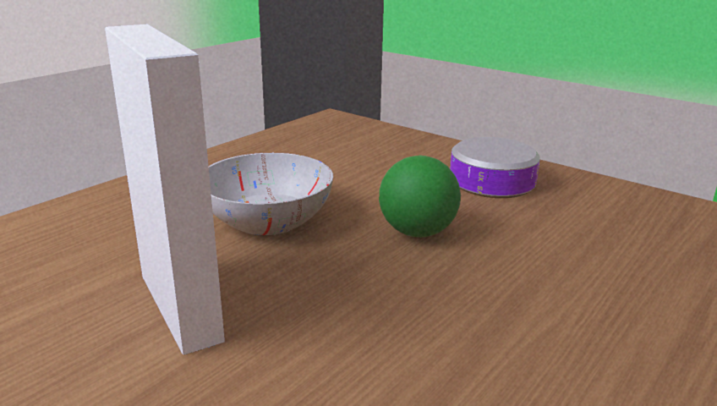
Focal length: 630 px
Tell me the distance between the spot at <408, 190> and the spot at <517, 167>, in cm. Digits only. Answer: 14.7
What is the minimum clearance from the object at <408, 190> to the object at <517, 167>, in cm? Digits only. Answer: 6.4
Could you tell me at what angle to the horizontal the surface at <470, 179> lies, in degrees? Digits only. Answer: 90
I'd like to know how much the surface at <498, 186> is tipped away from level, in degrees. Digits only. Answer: 90
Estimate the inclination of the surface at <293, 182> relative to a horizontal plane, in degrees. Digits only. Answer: 53
